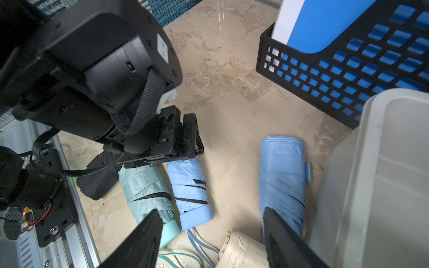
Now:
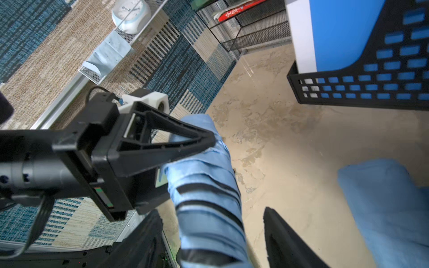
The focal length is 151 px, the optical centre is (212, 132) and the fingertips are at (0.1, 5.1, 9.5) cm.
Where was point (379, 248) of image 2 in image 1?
[267, 195]
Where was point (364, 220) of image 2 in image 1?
[266, 176]
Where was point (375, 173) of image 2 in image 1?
[286, 146]
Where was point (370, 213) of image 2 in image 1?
[271, 172]
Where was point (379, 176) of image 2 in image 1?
[288, 149]
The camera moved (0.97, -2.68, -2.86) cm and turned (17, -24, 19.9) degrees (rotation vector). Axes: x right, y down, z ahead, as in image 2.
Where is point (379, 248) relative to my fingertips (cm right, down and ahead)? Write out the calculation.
In image 1: (267, 195)
Lens distortion: small, but non-square pixels can throw off triangulation
Estimated depth ≈ 17.7 cm
Right of the camera ≈ 19.8 cm
Down from the camera ≈ 12.7 cm
Offset = (right, down, depth) − fingertips = (19.8, 12.7, 17.7) − (0.1, 5.1, 9.5) = (19.7, 7.6, 8.2) cm
If I closed now, would that point be between the fingertips? no
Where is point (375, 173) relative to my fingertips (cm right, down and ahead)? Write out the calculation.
In image 1: (286, 146)
Lens distortion: small
Without the rotation = (286, 146) rotated by (-17, 24, -19.9) degrees = (411, 155)
Shift in x = 411 − 375 = 36 px
Pixels from centre = 411 − 212 = 199 px
Depth = (focal length × move right − pixels from centre × move ahead) / shift = (151 × 0.97 − 199 × (-2.86)) / 36 = (146.47 − (-569.14)) / 36 = 715.61 / 36 = 19.9 cm
Right of the camera ≈ 21.7 cm
Down from the camera ≈ 5.1 cm
Offset = (right, down, depth) − fingertips = (21.7, 5.1, 19.9) − (0.1, 5.1, 9.5) = (21.6, 0.0, 10.4) cm
If I closed now, would that point be between the fingertips? no
